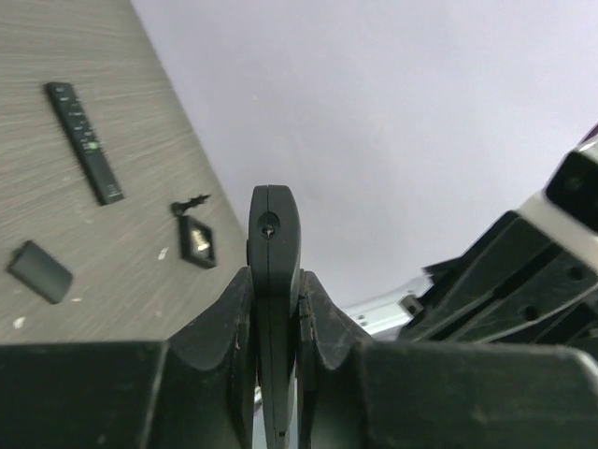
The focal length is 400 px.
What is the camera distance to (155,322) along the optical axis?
1.623ft

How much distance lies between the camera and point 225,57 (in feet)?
2.473

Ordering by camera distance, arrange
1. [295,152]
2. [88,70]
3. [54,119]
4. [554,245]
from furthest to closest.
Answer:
[295,152]
[88,70]
[54,119]
[554,245]

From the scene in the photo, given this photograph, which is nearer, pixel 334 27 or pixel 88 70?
pixel 88 70

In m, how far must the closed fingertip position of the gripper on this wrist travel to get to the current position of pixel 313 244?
0.720

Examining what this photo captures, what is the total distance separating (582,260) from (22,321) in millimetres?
413

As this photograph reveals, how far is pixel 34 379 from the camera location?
0.031 metres

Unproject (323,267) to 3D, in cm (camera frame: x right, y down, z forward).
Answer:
(5.3, 9.3, 88.2)

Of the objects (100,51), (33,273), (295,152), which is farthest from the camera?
(295,152)

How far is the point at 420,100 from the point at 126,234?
559 millimetres

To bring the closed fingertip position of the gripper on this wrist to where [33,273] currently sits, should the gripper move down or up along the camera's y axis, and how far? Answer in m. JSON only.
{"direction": "down", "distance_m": 0.026}

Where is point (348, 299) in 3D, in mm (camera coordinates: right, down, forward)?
(110, 167, 901)

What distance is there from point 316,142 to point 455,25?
311 mm

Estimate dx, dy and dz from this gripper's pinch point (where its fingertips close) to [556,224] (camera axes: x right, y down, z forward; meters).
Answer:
(0.154, -0.019, 0.083)

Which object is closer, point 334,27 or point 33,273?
point 33,273

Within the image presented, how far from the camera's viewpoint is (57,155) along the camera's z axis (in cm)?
43.7

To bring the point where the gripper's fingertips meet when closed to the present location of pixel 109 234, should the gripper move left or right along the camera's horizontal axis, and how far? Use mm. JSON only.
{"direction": "left", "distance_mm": 217}

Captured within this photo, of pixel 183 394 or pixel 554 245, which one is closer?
pixel 183 394

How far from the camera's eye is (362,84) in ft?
2.460

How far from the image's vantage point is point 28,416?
29mm

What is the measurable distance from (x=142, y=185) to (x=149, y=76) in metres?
0.241

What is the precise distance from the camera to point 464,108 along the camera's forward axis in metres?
0.746

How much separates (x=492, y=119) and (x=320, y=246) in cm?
40.8

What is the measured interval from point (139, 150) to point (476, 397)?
0.624 meters

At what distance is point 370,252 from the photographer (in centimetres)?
86.0

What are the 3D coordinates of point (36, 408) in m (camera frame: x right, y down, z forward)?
(-0.020, 0.014, 0.030)

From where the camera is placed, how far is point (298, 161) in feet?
2.656
